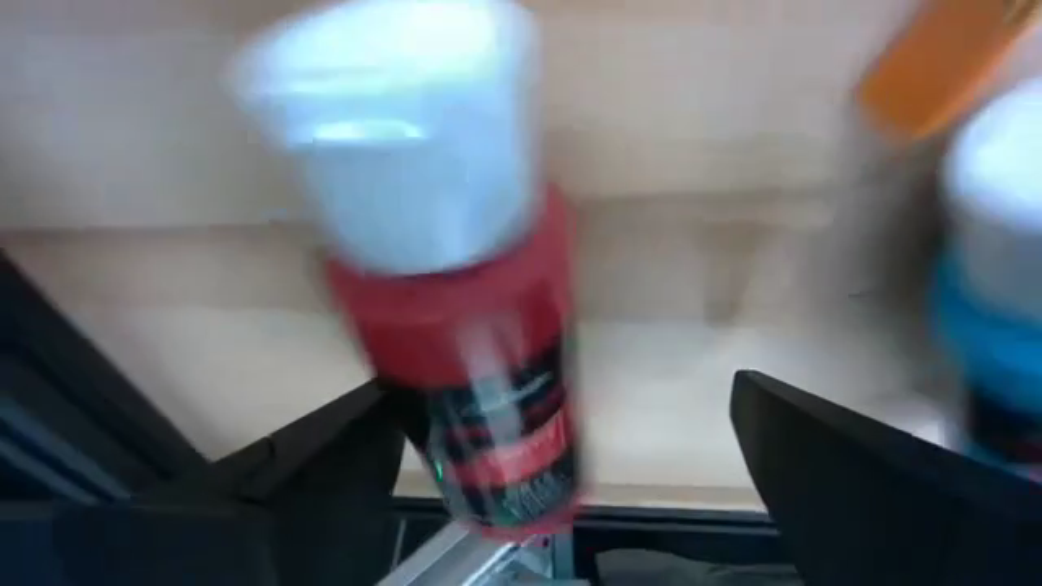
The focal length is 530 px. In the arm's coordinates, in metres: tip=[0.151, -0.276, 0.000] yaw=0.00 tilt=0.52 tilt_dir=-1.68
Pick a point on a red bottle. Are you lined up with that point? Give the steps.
Red bottle: pixel (474, 375)
Going straight down, the gripper lands at: (574, 389)
Error right in the image ≈ -0.017 m
Error up in the image ≈ 0.029 m
Image right, in the arm's axes = (cos(yaw), sin(yaw)) = (cos(0.00), sin(0.00)) = (1.000, 0.000)
Image up, in the arm's axes = (-sin(yaw), cos(yaw)) = (0.000, 1.000)
Move = error right × image right + error up × image up = -0.017 × (1.000, 0.000) + 0.029 × (0.000, 1.000) = (-0.017, 0.029) m
Target = tip + move = (0.151, -0.276) + (-0.017, 0.029) = (0.134, -0.247) m
Length of the move = √((-0.017)² + 0.029²) = 0.034 m
Lined up (within 0.02 m)? 0.034 ≥ 0.02, so no
